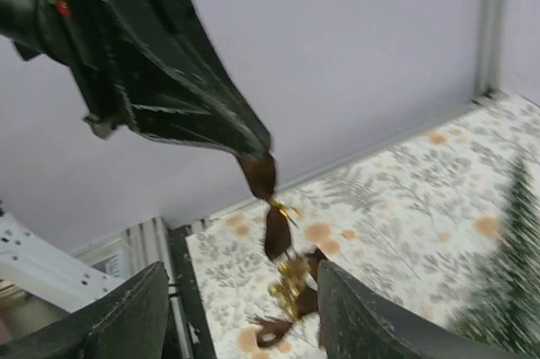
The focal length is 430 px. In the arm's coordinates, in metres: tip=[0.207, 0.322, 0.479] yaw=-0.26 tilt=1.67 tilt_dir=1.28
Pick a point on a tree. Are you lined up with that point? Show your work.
Tree: at (521, 308)
Spot straight below the gripper: below the image
Gap right in the image ≈ 0.127 m
Gap up in the image ≈ 0.041 m
Image right, in the arm's axes = (cos(yaw), sin(yaw)) = (cos(-0.26), sin(-0.26)) = (0.966, -0.257)
Image up, in the arm's axes = (-sin(yaw), cos(yaw)) = (0.257, 0.966)
Move = gap right × image right + gap up × image up = 0.127 × (0.966, -0.257) + 0.041 × (0.257, 0.966) = (0.133, 0.007) m
Goal = tip + move = (0.207, 0.322) + (0.133, 0.007) = (0.340, 0.329) m
Length of the move = √(0.133² + 0.007²) = 0.133 m
Lined up (within 0.02 m)? 0.133 ≥ 0.02, so no
